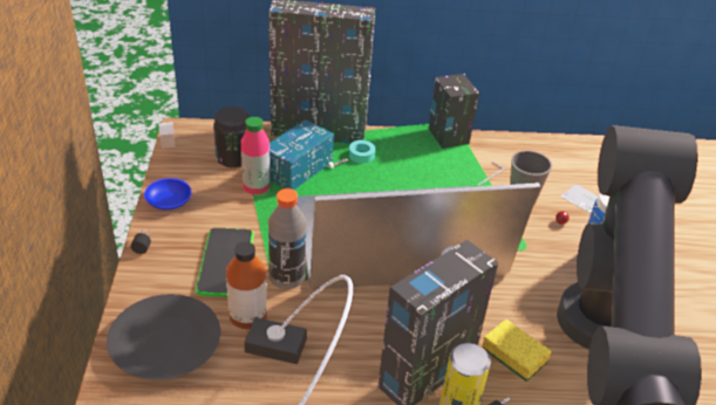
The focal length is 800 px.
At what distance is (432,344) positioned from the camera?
107.2cm

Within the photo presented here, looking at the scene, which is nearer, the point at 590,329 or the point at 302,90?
the point at 590,329

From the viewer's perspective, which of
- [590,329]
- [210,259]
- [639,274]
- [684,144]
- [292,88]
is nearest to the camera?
[639,274]

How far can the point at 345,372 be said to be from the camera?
1.178 meters

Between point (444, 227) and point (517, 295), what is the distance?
0.194m

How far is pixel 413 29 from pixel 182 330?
87.6 cm

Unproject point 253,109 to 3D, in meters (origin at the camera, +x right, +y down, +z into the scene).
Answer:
(-0.245, -0.219, 1.882)

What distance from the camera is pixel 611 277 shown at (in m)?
1.154

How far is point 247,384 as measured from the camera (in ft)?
3.778

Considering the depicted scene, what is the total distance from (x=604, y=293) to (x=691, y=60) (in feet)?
2.801

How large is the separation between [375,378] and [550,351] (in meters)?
0.265

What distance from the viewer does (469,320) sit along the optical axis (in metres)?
1.112

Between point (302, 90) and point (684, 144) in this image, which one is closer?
point (684, 144)

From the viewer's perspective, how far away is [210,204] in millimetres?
1451

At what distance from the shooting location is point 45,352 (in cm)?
142.0

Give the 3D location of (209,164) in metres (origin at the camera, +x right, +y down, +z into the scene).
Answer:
(-0.287, -0.073, 1.541)

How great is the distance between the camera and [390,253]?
1259mm
